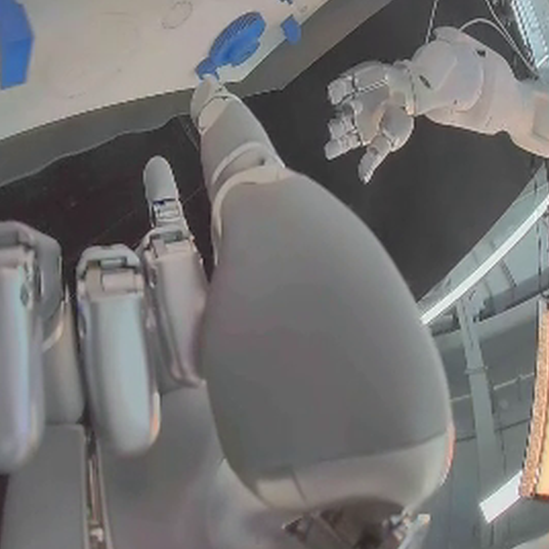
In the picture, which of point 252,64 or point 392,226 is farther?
point 392,226

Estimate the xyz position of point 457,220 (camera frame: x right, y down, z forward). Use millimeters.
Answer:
(940, -184, 1245)

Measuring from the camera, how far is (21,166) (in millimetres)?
153

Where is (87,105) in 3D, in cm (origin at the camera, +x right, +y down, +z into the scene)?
(-13.8, -9.7, 15.6)

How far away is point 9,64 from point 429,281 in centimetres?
158.2

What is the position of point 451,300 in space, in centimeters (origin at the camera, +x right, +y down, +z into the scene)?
(159.1, 23.3, 225.3)

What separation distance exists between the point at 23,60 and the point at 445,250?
1.575 meters

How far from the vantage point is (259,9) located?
20.6 centimetres

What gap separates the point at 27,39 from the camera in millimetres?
51

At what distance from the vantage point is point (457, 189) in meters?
1.193

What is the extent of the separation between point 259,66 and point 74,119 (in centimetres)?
31.8

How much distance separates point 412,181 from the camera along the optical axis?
1178 mm

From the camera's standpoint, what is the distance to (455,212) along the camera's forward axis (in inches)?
48.42

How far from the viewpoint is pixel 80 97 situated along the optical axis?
0.141 metres

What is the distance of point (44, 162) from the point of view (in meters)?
0.176

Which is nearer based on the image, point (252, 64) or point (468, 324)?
point (252, 64)

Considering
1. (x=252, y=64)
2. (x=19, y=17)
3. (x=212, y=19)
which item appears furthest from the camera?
(x=252, y=64)

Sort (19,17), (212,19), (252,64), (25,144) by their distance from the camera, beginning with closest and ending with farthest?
1. (19,17)
2. (25,144)
3. (212,19)
4. (252,64)

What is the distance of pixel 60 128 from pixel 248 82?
361 mm

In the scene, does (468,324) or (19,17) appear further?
(468,324)

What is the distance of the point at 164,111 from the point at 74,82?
0.184 meters

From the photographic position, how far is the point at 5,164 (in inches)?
5.18

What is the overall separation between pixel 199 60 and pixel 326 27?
0.340 metres
